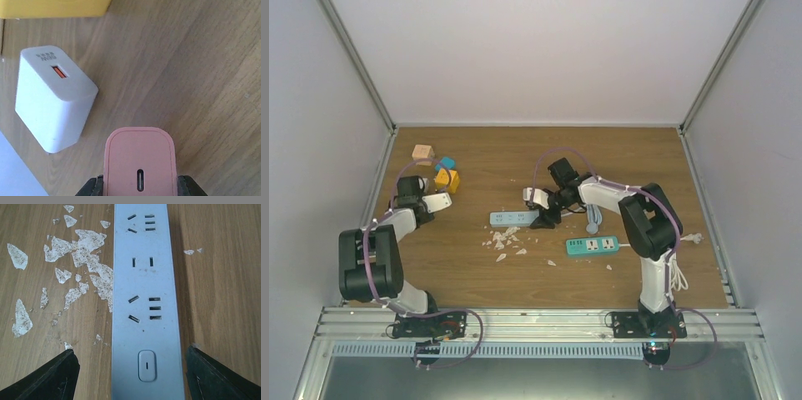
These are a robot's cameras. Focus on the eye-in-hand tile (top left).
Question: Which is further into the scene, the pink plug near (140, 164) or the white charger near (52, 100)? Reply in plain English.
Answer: The white charger is the farther one.

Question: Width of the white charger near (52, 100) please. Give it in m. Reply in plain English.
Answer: Approximately 0.056 meters.

